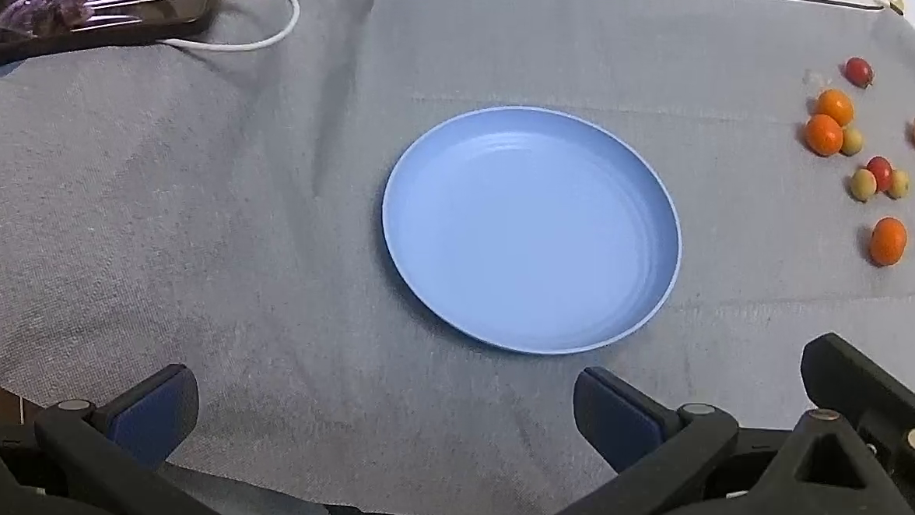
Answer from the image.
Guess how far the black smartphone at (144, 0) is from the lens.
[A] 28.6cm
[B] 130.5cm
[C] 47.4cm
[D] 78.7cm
[A] 28.6cm
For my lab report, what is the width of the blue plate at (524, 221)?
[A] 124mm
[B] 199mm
[B] 199mm
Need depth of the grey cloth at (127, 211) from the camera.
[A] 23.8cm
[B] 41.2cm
[A] 23.8cm
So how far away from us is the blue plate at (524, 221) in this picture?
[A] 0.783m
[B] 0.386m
[B] 0.386m
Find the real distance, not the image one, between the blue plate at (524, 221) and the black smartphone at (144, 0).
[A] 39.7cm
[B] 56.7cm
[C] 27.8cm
[C] 27.8cm
